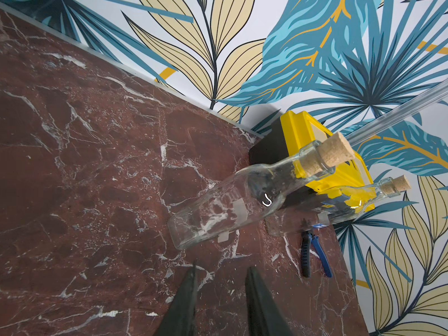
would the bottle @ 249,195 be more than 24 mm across yes
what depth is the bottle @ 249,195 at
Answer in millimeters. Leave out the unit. 192
